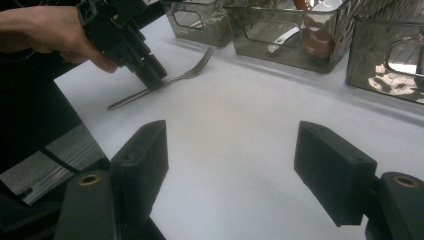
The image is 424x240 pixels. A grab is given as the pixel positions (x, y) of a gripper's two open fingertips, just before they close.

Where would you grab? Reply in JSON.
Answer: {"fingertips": [[196, 61], [210, 65]]}

